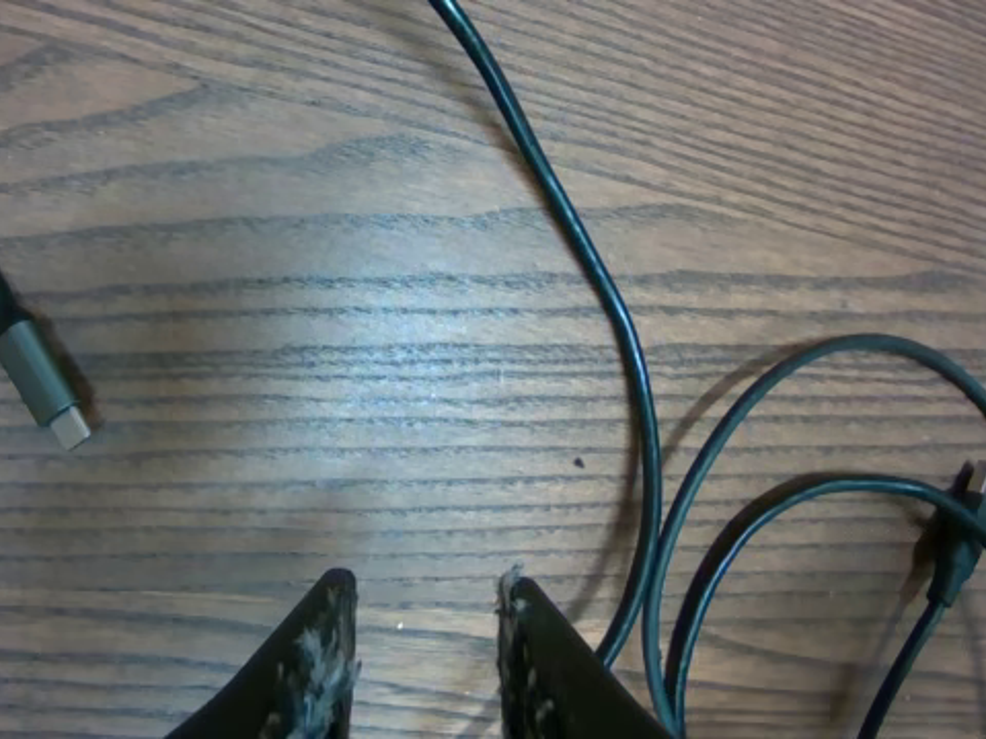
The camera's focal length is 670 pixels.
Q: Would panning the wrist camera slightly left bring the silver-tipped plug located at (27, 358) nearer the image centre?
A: yes
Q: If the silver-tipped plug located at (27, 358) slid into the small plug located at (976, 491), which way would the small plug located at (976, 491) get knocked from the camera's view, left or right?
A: right
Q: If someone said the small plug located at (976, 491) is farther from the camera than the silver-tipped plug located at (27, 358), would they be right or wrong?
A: right
